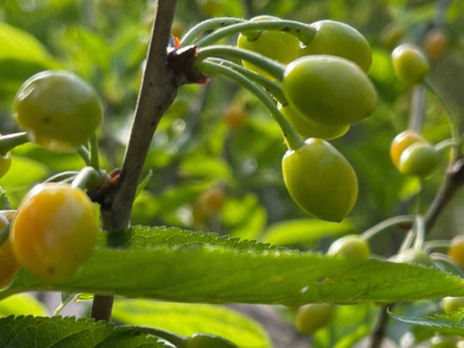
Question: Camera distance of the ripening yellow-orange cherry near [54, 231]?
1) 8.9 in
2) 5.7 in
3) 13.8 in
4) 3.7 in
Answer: 1)

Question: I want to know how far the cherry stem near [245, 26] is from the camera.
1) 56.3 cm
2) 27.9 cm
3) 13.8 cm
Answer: 2)

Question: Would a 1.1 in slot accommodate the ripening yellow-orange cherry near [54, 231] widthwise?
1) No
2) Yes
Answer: 2)

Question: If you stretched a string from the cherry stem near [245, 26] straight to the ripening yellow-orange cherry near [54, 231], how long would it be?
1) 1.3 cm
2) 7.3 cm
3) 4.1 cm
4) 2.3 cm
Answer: 2)

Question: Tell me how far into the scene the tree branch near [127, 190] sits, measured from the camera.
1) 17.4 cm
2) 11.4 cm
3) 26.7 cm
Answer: 3)

